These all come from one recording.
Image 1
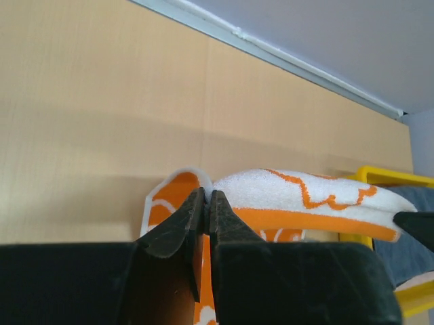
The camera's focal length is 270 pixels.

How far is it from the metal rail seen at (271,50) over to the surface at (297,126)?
5.6 inches

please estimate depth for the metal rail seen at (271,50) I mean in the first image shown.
18.4 inches

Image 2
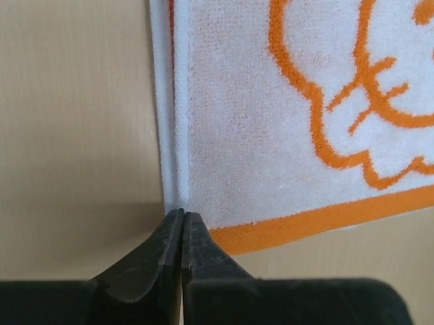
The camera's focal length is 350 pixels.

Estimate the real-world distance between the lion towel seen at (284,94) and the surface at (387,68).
2.1 inches

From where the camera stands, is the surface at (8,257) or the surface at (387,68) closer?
the surface at (8,257)

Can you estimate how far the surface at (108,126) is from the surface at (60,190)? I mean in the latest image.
1.2 inches

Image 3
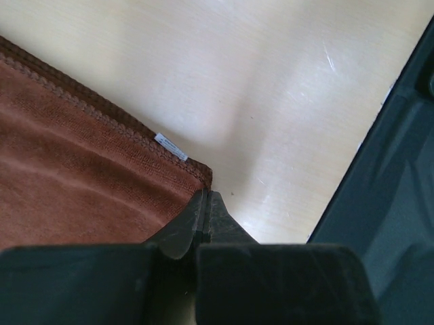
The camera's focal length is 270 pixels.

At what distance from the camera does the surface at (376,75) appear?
6.1 inches

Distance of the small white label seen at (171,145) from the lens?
6.6 inches

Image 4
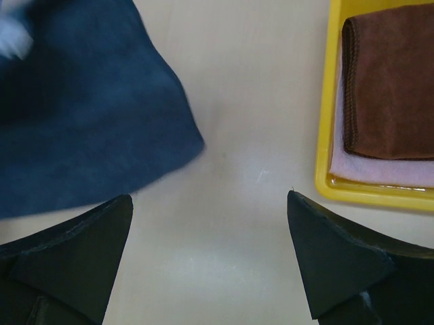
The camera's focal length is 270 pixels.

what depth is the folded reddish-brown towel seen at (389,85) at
11.1 inches

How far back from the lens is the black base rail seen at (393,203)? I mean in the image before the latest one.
6.8 inches

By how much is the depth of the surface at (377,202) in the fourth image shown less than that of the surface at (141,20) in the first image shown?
3.4 inches

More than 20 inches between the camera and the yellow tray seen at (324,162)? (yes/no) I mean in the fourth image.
no

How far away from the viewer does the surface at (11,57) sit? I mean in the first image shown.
10.3 inches

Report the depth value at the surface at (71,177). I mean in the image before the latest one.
6.6 inches

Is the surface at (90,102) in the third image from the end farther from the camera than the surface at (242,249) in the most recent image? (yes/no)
no

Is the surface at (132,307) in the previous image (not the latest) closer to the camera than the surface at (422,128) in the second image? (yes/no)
yes

